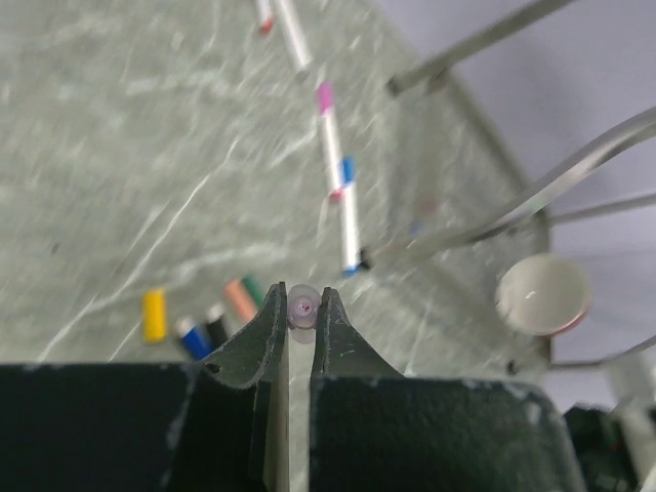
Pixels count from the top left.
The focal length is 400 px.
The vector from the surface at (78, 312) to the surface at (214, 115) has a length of 17.9 centimetres.
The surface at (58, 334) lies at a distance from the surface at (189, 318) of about 7.6 centimetres.
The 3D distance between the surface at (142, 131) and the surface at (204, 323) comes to 13.9 centimetres.
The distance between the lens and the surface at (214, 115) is 32.0 centimetres.
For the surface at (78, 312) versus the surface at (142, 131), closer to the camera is the surface at (78, 312).
